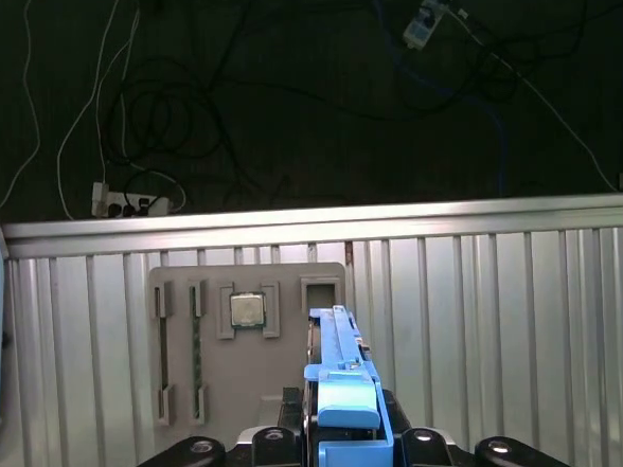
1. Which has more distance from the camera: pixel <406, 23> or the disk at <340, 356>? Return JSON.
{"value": "pixel <406, 23>"}
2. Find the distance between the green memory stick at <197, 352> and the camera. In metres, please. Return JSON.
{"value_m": 0.43}
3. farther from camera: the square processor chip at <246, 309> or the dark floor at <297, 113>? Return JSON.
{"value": "dark floor"}
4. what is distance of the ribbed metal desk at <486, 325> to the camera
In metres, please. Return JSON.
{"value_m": 0.46}
